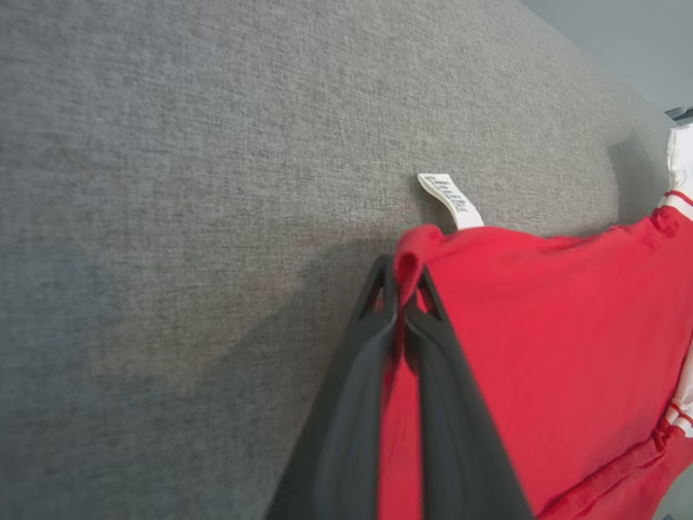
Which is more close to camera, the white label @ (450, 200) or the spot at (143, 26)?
the spot at (143, 26)
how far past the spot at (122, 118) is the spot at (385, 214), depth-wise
around 3.9 cm
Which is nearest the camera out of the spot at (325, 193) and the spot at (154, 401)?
the spot at (154, 401)
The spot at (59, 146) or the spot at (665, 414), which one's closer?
the spot at (59, 146)
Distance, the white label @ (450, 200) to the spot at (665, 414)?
around 28.1 cm
